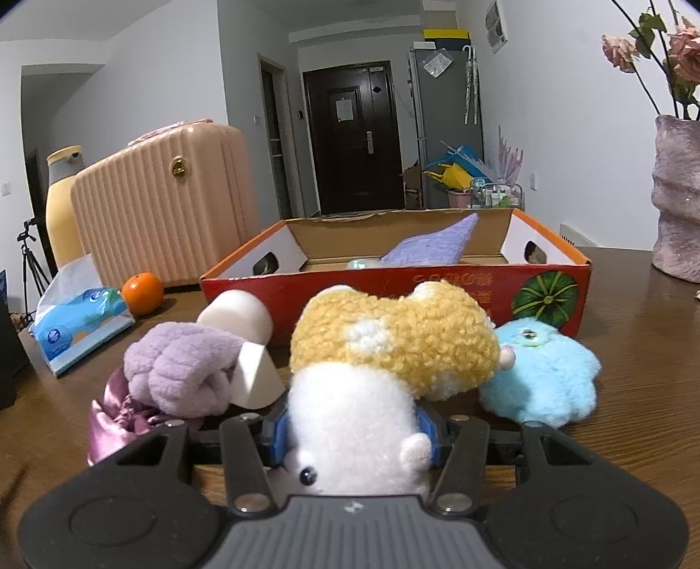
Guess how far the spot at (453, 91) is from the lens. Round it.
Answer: 244 cm
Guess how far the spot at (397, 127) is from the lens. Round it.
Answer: 420 cm
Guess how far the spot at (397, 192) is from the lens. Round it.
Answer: 456 cm
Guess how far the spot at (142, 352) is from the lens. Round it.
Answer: 17 cm
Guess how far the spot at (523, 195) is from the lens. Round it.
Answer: 172 cm
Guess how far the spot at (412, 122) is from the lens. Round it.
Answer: 413 cm
